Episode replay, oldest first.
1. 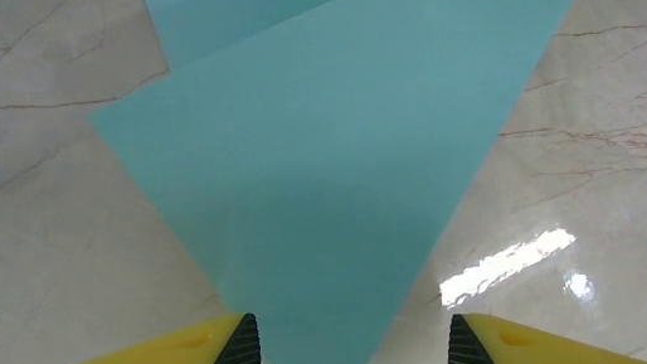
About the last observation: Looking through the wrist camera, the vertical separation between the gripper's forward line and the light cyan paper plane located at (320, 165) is 1.9 cm up.
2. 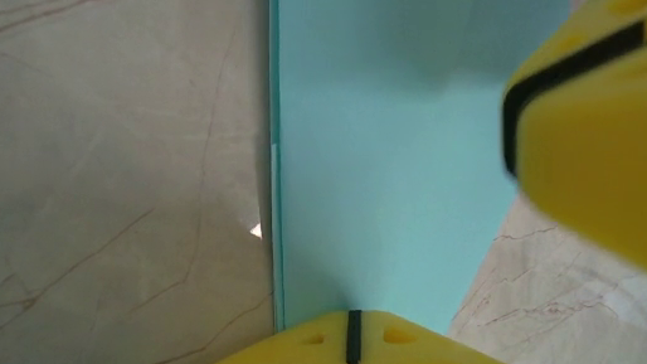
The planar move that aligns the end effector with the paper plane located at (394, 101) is 0.8 cm right and 4.0 cm up.
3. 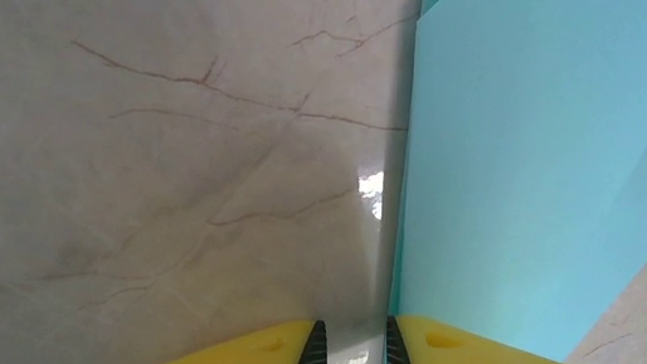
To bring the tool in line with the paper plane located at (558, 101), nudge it right.
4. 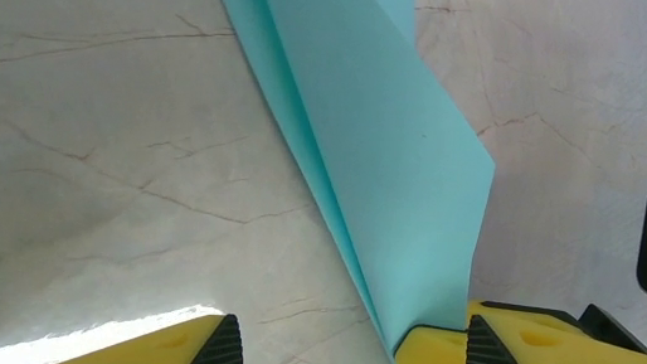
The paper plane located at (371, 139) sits 5.7 cm from the gripper's fingertips.
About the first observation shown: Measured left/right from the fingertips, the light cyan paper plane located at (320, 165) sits 0.7 cm left.
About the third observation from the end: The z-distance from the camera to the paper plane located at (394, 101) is 9.4 cm.
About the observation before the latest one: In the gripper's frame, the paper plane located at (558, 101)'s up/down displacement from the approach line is 3.9 cm up.
